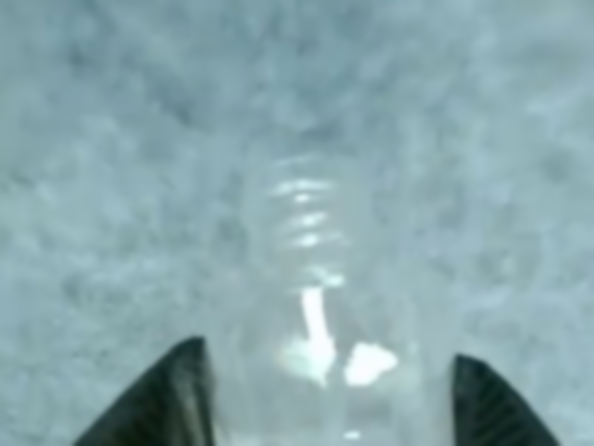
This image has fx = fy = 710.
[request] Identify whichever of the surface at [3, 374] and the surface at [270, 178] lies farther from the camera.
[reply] surface at [3, 374]
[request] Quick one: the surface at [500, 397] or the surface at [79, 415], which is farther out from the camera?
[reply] surface at [79, 415]
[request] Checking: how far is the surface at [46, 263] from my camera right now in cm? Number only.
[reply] 17.3
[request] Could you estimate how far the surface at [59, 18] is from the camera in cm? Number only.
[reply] 14.6
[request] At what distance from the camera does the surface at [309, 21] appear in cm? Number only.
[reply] 14.0
